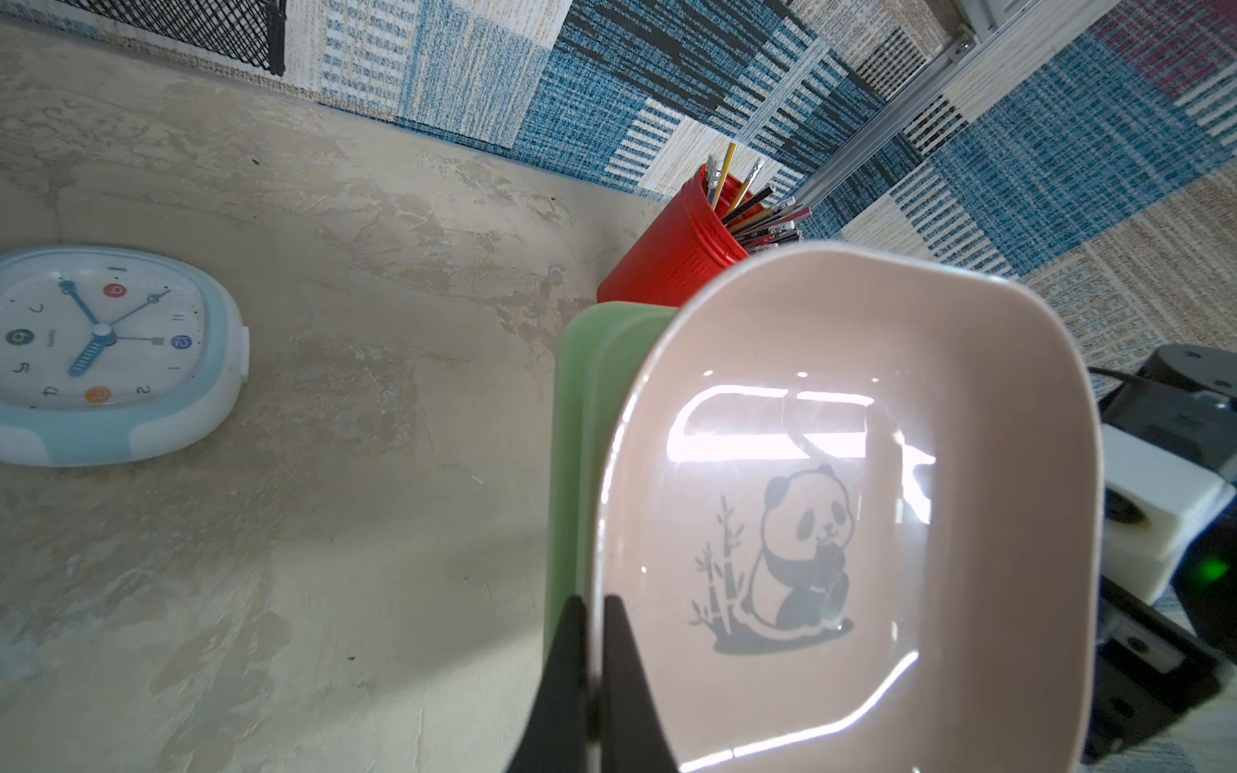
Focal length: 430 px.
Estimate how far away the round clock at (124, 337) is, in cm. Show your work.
True size ~ 10.0 cm
Edge pixels: (124, 249), (124, 461)
Apparent size = 461 - 249 = 212 px
Depth = focal length * true size / apparent size = 430 * 10.0 / 212 = 20.3 cm
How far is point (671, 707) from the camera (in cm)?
12.4
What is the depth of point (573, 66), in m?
0.466
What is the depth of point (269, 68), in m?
0.268
